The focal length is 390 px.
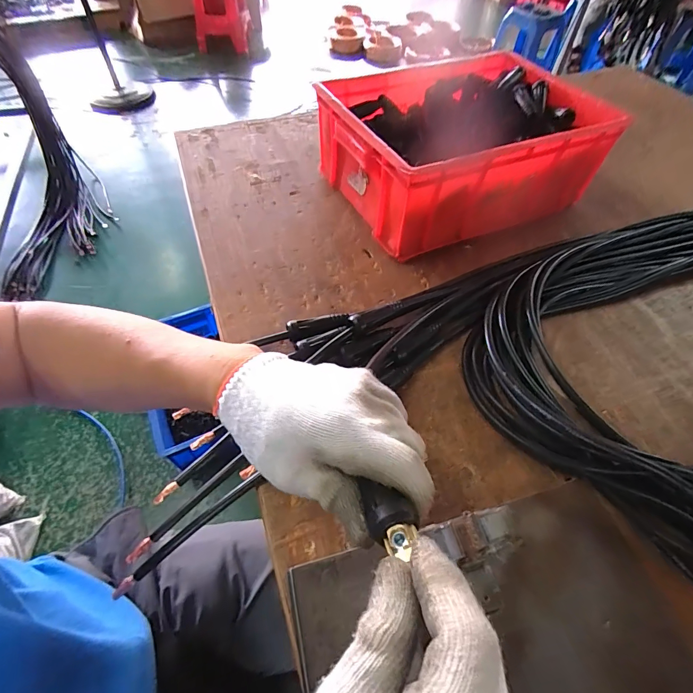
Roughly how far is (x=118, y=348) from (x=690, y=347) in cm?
65.6

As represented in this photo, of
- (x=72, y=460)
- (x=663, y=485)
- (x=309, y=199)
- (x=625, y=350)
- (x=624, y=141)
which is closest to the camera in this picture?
(x=663, y=485)

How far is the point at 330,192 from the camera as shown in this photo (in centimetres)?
68.9

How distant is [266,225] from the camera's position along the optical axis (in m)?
0.63

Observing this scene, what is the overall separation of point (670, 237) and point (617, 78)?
0.69 metres

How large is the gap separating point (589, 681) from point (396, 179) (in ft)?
1.73

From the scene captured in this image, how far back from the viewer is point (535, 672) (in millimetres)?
294

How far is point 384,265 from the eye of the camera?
0.58 metres

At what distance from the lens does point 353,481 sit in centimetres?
23.3

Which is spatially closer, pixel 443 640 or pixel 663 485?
pixel 443 640

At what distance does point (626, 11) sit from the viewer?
5.495ft

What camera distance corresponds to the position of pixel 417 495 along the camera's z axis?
0.711 feet

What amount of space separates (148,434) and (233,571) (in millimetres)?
967

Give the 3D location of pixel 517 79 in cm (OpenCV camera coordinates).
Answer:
(29.8, -46.4, 67.3)

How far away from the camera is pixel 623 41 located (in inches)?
71.67

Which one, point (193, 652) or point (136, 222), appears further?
point (136, 222)

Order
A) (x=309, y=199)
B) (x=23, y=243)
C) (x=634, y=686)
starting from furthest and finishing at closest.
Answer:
1. (x=23, y=243)
2. (x=309, y=199)
3. (x=634, y=686)

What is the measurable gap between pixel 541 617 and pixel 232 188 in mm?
721

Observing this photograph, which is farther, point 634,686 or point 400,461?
point 634,686

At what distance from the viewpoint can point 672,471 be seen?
349 millimetres

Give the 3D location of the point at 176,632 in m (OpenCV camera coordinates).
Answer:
(-0.172, 0.290, 0.393)

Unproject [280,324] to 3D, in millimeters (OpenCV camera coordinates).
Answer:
(-86, -29, 509)

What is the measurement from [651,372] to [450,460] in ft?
0.95
